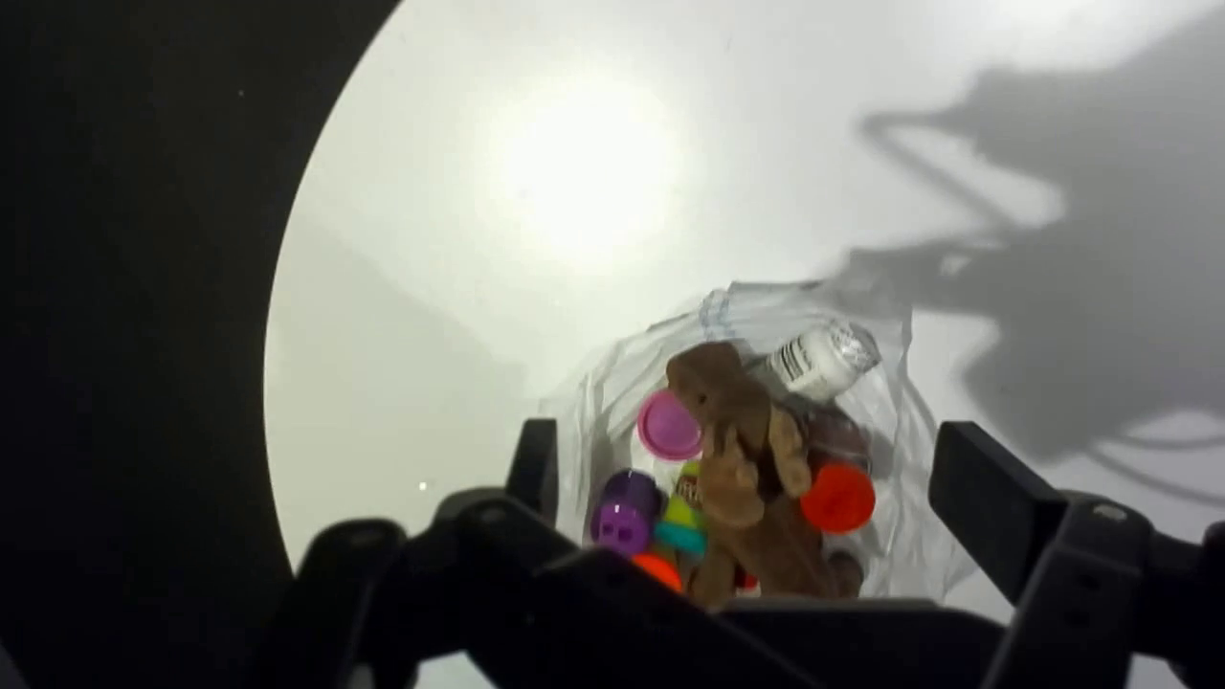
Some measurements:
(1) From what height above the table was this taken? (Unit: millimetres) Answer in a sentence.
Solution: The camera is at 508 millimetres.
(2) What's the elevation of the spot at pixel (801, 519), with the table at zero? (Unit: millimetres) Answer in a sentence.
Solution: Its height is 94 millimetres.
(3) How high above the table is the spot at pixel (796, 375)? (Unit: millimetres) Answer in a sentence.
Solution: Its height is 61 millimetres.
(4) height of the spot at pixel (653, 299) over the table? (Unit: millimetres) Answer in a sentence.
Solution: It's 0 millimetres up.
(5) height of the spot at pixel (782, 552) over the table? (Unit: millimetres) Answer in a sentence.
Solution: It's 104 millimetres up.
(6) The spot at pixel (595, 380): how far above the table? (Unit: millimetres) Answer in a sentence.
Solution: It's 58 millimetres up.
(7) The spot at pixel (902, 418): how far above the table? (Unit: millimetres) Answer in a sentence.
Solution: It's 44 millimetres up.
